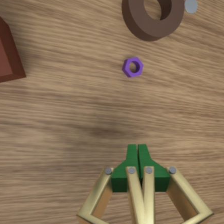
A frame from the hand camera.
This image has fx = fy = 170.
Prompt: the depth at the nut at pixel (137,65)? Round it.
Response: Estimated at 18 cm.

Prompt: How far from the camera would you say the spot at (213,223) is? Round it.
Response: Approximately 26 cm.

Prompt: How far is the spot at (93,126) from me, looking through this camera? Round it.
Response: The camera is 18 cm from the spot at (93,126).

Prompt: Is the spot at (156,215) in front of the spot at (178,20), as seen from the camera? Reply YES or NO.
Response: NO

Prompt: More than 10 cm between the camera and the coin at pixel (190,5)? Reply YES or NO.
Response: YES

